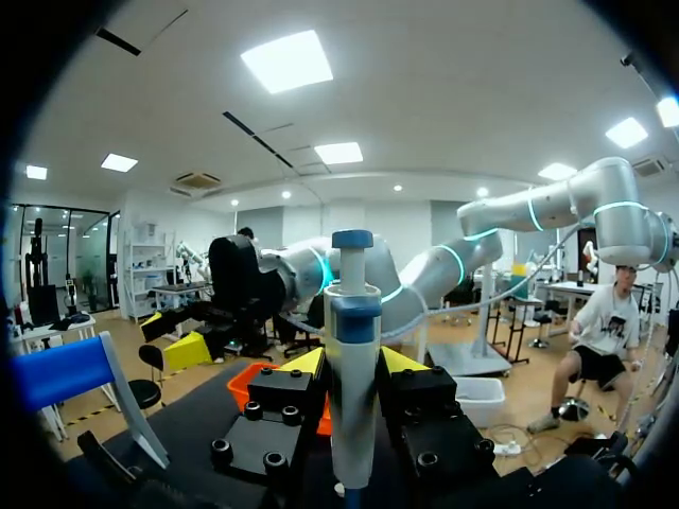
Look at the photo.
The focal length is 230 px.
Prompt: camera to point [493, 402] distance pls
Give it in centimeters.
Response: About 98.7 cm

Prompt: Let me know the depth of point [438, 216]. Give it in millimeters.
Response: About 5080 mm

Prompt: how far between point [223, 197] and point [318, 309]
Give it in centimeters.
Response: About 370.3 cm

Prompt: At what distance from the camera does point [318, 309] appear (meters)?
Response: About 2.348 m

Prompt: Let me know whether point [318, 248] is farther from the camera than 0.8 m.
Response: No

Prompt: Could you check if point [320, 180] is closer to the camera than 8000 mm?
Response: Yes

